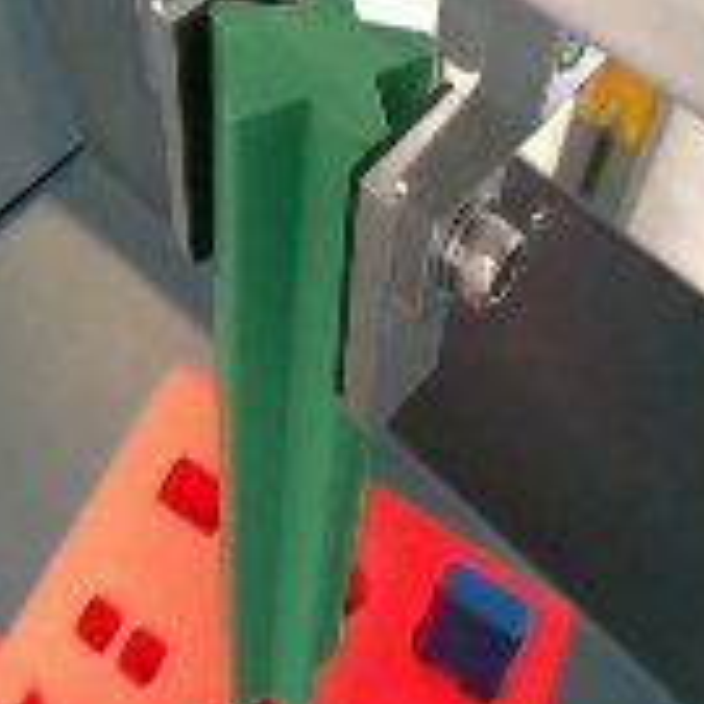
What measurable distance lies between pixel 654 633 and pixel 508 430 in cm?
10.9

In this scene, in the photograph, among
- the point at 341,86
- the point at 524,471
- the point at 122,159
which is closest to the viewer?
the point at 341,86

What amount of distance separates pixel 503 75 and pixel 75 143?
0.528 meters

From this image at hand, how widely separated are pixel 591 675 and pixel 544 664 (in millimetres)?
68

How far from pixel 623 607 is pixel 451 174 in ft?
1.228

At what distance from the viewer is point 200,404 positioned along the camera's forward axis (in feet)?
1.426

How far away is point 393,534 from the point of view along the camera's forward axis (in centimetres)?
40.9

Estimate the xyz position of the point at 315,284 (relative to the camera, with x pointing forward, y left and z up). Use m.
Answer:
(0.144, 0.007, 0.009)

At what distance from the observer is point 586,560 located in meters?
0.446

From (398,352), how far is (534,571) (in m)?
0.367

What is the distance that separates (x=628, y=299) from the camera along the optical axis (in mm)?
391

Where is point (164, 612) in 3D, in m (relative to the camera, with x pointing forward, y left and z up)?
(0.373, 0.089, -0.093)

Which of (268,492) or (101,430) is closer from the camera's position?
(268,492)

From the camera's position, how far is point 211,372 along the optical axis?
0.505 metres

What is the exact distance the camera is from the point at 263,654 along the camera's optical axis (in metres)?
0.218

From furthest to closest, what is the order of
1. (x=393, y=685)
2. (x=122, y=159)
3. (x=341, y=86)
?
(x=122, y=159)
(x=393, y=685)
(x=341, y=86)

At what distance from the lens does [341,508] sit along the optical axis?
17.5cm

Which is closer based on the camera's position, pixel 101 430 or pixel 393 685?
pixel 393 685

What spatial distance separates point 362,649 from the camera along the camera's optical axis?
378 mm

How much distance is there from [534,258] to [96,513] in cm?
23.7

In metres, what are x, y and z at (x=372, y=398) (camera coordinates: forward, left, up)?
(0.130, -0.003, -0.006)

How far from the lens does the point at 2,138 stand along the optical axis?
1.807 feet

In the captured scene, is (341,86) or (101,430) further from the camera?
(101,430)
